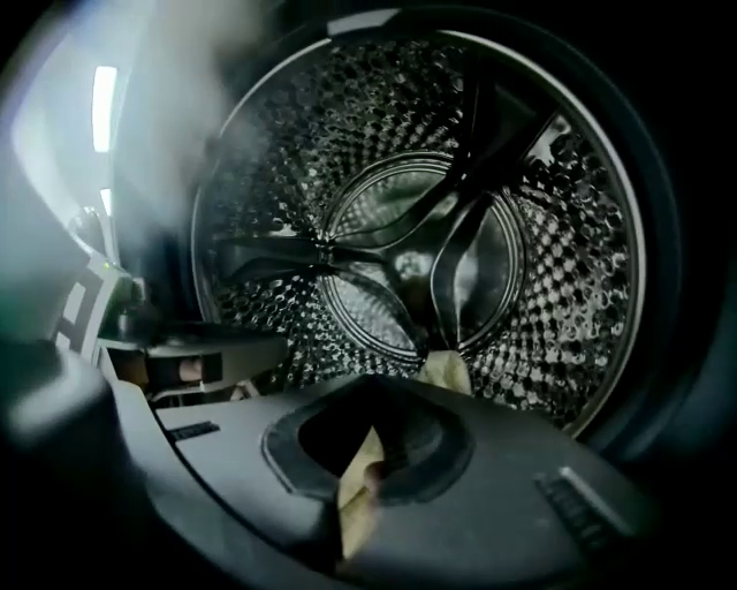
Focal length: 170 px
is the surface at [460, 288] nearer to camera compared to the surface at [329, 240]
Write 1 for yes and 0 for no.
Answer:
1
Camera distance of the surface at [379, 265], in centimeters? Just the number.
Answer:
44.9
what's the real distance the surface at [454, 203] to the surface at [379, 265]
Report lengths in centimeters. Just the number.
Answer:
23.4
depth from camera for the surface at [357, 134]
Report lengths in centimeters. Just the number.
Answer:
26.6
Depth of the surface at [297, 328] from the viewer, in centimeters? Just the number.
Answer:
40.0
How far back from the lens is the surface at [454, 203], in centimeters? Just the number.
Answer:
33.9
